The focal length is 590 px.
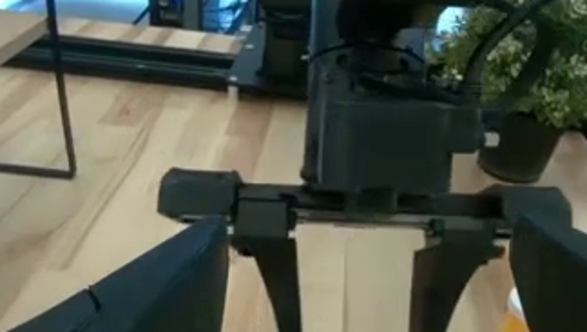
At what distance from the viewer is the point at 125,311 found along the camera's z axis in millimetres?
70

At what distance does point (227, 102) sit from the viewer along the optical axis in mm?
675

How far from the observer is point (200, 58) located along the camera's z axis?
741 mm

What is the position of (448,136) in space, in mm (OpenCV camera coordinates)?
(55, -10, 207)

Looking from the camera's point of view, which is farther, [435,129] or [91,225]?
[91,225]

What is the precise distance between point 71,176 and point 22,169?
45 mm

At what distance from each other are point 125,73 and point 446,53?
0.38 metres

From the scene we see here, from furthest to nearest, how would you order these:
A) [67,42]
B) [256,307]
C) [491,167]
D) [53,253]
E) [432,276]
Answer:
[67,42], [491,167], [53,253], [256,307], [432,276]

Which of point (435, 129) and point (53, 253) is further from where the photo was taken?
point (53, 253)

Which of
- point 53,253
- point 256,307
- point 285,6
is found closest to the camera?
point 256,307

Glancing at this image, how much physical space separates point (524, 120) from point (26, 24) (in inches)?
16.57

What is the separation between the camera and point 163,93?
0.69 m

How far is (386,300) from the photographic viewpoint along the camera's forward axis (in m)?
0.43

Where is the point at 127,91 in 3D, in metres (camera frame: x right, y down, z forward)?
(-0.191, -0.087, 0.683)

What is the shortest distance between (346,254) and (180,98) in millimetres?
308

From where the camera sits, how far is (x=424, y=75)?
0.27 metres

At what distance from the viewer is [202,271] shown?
8.8cm

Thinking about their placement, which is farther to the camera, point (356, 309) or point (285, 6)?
point (285, 6)

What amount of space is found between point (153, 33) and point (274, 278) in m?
0.63

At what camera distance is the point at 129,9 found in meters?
3.11

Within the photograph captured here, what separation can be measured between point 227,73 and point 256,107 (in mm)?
62

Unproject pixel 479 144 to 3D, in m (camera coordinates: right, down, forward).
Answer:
(0.067, -0.008, 0.209)

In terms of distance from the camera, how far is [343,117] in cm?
20.9
